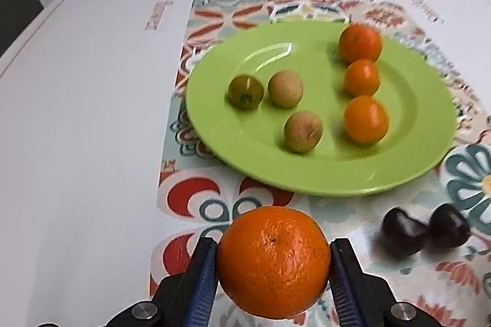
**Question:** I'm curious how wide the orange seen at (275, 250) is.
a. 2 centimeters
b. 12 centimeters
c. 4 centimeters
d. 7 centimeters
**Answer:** c

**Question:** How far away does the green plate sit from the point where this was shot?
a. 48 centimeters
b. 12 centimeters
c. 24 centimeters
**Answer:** c

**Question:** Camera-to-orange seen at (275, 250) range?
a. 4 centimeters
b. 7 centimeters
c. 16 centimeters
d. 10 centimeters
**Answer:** d

